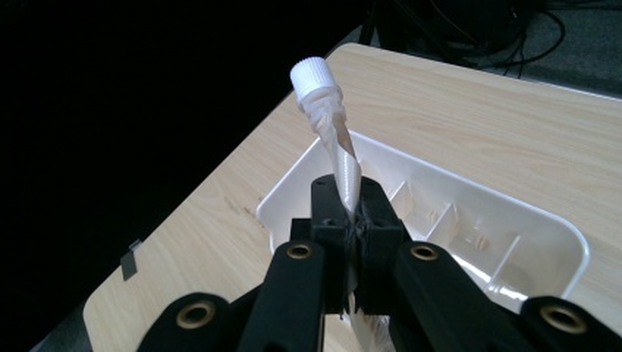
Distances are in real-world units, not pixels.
How far would I have to move to get from pixel <379, 292> to pixel <165, 294> in a straight line? Answer in a sentence.

The distance of pixel <379, 292> from pixel <165, 294> is about 16.5 in.

how far apart pixel <253, 275> and pixel <558, 90>
Answer in a sentence.

The actual distance between pixel <253, 275> and pixel <558, 90> is close to 16.3 in.

Under 20 in from the camera, pixel <525, 295>?

Yes.

Please report how much more distance separates the camera from pixel <555, 53> than from pixel <379, 292>. Answer in a sentence.

Behind pixel <379, 292>, at a greater camera distance, sits pixel <555, 53>, by 40.0 in.

Tell me: pixel <558, 90> or pixel <165, 294>, which is nearer the camera? Answer in a sentence.

Depth-wise, of pixel <558, 90> and pixel <165, 294>, the nearer is pixel <558, 90>.

Is pixel <253, 275> less than 20 in away from where the picture was taken?

Yes.

